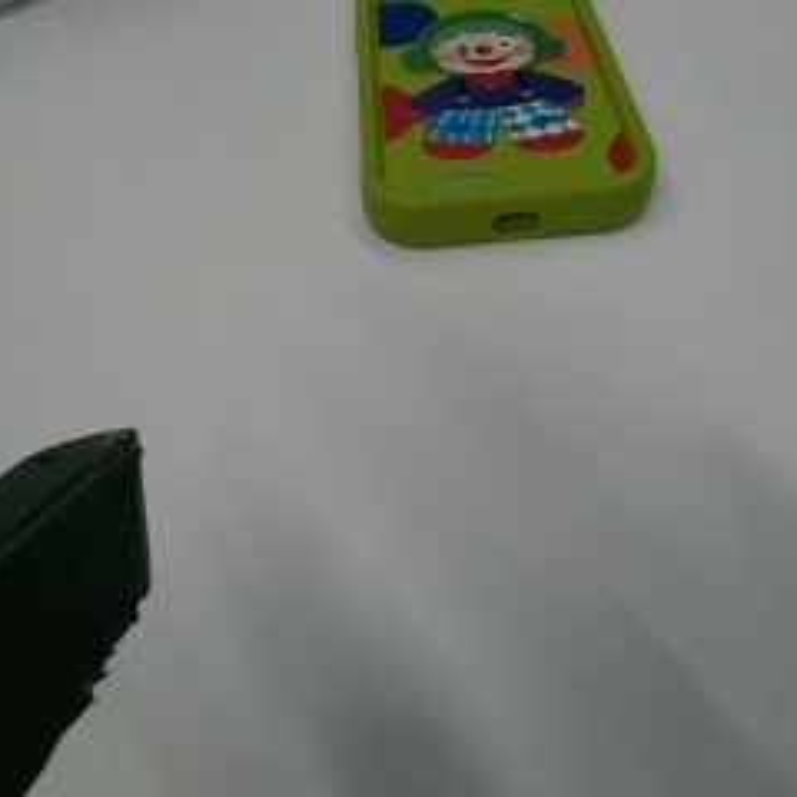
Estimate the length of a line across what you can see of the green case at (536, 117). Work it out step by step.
Actual size ≈ 7.3 cm
Endpoints: (364, 124), (636, 114)
Size in the image = sqrt((636 - 364)^2 + (124 - 114)^2) = 272 px
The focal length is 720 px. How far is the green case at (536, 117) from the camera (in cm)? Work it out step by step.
Depth = focal length * actual size / size in the image = 720 * 7.3 / 272 = 19.3 cm
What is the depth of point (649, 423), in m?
0.151
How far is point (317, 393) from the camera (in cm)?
16.1
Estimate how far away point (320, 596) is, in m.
0.135
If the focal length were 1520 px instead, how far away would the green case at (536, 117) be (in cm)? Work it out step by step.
Depth = focal length * actual size / size in the image = 1520 * 7.3 / 272 = 40.8 cm
